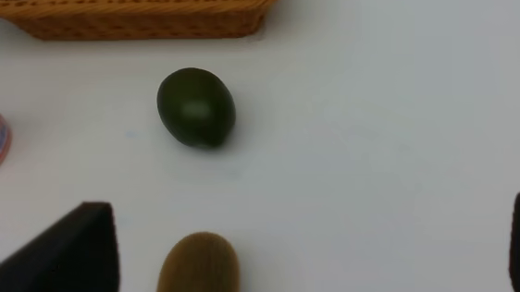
- I need to point straight at the kiwi at (199, 267). How much left/right, how much up/down?
- left: 6.3 centimetres, then down: 16.5 centimetres
- What side-to-side motion aligns the claw with the orange basket at (140, 24)?
- left: 15.0 centimetres
- Could you tell me how far to the left or right the dark green fruit at (195, 106) is from the fingers?
- left: 8.0 centimetres
- What advance is still needed to bring the fingertips level with the kiwi at (199, 267)?
- 18.1 centimetres
- How far does the arm still need to advance before the fingertips are even with the orange basket at (140, 24)?
- 41.5 centimetres
